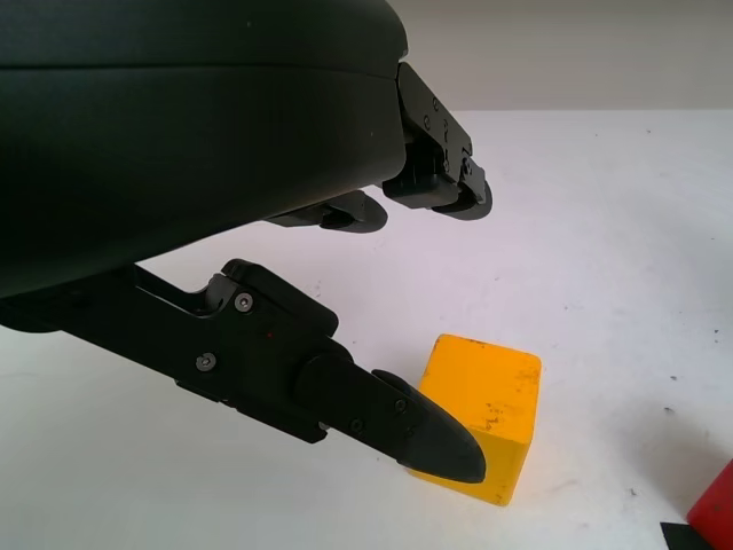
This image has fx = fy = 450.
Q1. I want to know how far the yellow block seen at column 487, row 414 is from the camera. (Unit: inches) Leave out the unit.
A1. 7

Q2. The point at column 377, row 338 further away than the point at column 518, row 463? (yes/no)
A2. yes

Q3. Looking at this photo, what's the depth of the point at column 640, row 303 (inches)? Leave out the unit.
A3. 11

